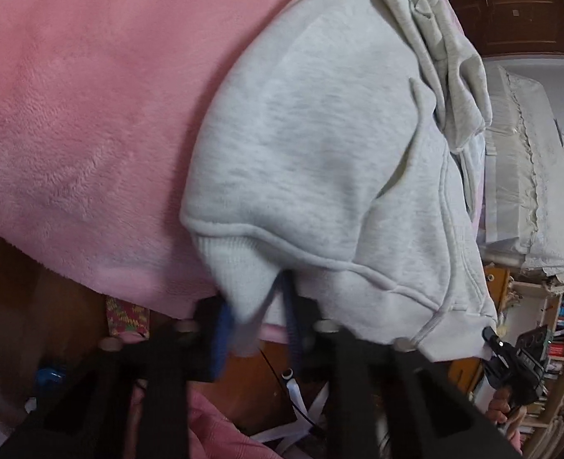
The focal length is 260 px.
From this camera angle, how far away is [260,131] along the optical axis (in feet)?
0.283

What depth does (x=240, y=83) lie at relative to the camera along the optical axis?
80mm

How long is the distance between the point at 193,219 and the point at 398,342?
0.079 metres

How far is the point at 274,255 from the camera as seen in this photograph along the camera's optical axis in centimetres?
10.0

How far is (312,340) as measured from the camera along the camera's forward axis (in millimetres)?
73

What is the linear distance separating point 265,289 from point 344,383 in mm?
55

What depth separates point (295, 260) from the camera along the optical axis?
4.01 inches

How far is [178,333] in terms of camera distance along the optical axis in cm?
6.9

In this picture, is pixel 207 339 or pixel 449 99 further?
pixel 449 99

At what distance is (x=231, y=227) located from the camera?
87 mm

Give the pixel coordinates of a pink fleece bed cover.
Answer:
[57,88]

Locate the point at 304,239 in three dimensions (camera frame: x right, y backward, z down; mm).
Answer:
(8, -98, 4)

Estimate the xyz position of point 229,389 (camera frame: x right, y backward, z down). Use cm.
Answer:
(-20.3, -90.0, 66.2)

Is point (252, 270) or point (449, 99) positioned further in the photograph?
point (449, 99)

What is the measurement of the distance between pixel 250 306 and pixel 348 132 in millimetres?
82

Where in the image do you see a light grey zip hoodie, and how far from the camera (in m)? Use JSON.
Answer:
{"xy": [329, 143], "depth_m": 0.099}

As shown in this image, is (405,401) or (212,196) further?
(212,196)

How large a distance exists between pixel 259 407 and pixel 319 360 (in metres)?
1.259

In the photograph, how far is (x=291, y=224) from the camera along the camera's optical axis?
94 mm
